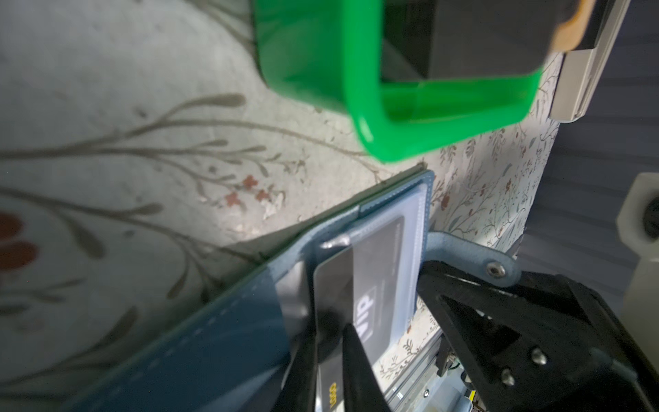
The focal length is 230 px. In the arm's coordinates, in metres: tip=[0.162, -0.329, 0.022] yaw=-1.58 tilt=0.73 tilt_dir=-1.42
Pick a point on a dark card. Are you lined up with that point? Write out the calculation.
Dark card: pixel (371, 285)
Spot straight below the gripper: (327, 340)
Error right in the picture ≈ 0.025 m
Error up in the picture ≈ 0.012 m
Picture right, in the arm's axes = (cos(yaw), sin(yaw)) = (cos(-1.58), sin(-1.58)) = (-0.009, -1.000)
Picture up, in the arm's axes = (-sin(yaw), cos(yaw)) = (1.000, -0.009)
Move = error right × picture right + error up × picture up = 0.025 × (-0.009, -1.000) + 0.012 × (1.000, -0.009) = (0.012, -0.025) m
Goal = tip + move = (0.162, -0.329) + (0.012, -0.025) = (0.174, -0.354) m
Distance to move = √(0.012² + (-0.025)²) = 0.028 m
Lined up (within 0.02 m)? 0.028 ≥ 0.02, so no
